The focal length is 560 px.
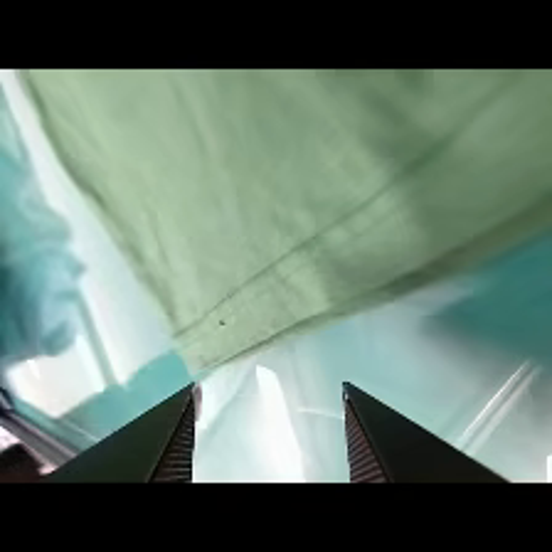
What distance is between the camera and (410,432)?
0.15 meters

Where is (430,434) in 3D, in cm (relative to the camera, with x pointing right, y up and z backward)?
(5.0, -3.4, -14.9)

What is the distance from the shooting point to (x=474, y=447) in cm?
18.5

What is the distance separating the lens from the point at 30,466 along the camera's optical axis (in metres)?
0.52

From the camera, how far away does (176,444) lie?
0.549ft

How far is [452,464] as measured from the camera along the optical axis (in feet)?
0.43

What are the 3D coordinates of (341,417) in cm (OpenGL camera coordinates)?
(4.1, -4.5, -22.6)

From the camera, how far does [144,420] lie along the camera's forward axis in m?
0.16

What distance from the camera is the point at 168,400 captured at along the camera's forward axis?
179mm

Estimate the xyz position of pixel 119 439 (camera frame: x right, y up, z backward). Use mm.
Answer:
(-32, -35, -149)

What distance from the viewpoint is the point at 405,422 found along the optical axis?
6.20 inches

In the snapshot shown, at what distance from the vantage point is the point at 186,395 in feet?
0.60
